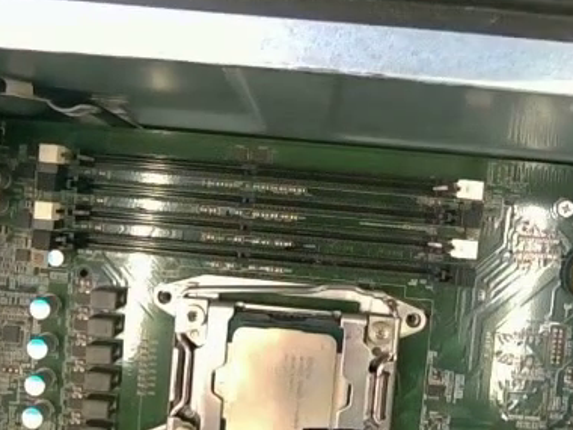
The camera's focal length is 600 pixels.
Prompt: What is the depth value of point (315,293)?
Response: 0.226 m

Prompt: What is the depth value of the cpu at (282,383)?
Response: 0.221 m

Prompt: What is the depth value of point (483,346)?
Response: 0.226 m

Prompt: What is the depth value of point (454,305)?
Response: 0.226 m

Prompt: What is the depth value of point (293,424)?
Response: 0.220 m

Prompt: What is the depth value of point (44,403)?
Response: 0.230 m

